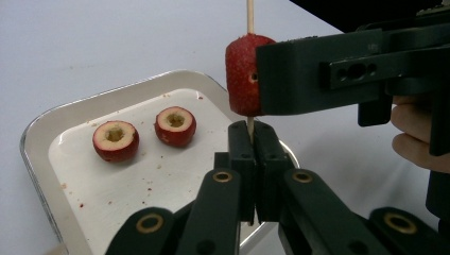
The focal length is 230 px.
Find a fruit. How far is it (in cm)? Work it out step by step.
Location: (116, 135)
Edges: (115, 120), (115, 162)
Span in the image = 162 - 120 = 42 px
Actual span ≈ 3.0 cm
Distance = focal length · actual span / span in the image = 230 · 3.0 / 42 = 16.4 cm
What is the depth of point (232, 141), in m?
0.084
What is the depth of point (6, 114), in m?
0.172
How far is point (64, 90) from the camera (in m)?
0.198
